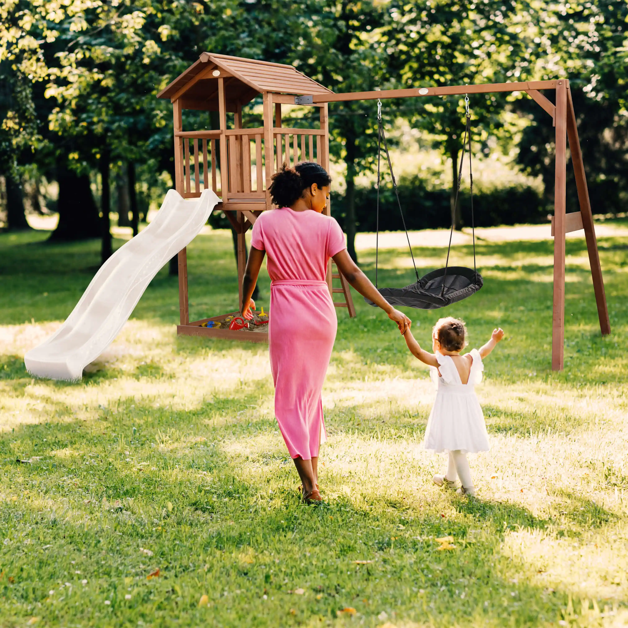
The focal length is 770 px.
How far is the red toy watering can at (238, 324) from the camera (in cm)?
930.5
